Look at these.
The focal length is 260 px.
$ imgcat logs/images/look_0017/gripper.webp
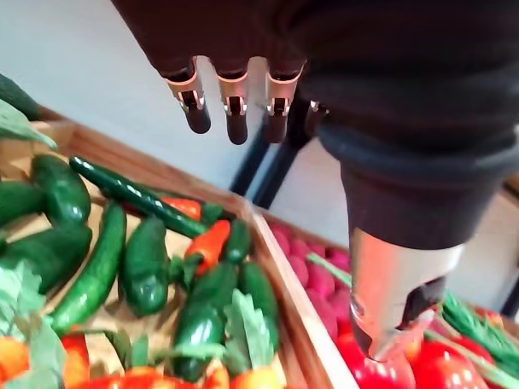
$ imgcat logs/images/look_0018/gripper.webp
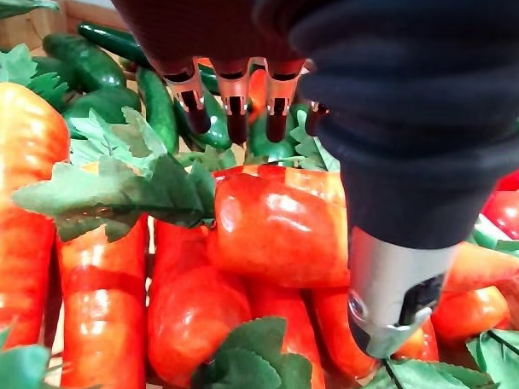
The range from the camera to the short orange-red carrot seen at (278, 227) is 10.9 centimeters.
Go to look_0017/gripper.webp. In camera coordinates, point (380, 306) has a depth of 9.6 centimeters.
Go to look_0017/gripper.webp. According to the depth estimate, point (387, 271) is 8.5 centimeters from the camera.
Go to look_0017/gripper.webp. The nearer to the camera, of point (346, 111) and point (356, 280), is point (346, 111).
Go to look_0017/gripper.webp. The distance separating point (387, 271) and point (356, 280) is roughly 1.5 centimeters.
